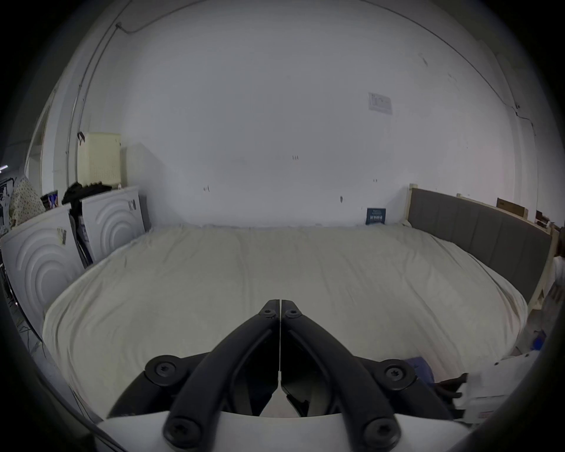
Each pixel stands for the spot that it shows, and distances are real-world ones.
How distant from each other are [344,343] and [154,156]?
5.333ft

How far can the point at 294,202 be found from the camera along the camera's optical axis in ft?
3.82

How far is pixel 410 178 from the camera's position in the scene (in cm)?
109.7

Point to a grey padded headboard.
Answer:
(477, 241)

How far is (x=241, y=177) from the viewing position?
110.6 cm

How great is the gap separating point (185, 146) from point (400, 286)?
1.49 meters

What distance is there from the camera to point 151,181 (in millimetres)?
1096

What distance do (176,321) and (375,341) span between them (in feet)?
1.60

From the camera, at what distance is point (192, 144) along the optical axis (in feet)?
3.36

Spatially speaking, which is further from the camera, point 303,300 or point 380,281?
point 380,281

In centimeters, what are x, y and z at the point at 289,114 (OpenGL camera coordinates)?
(4.3, 76.7, -97.4)

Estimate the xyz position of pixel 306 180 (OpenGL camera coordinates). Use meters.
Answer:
(0.163, 0.321, -1.117)

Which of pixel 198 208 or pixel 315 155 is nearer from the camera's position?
pixel 315 155

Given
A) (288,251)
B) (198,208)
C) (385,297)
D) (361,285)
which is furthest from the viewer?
(198,208)

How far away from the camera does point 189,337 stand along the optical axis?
29.0 centimetres

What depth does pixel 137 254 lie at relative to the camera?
0.63 meters

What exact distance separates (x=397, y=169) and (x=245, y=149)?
117.1 cm

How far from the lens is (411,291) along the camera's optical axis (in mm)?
422
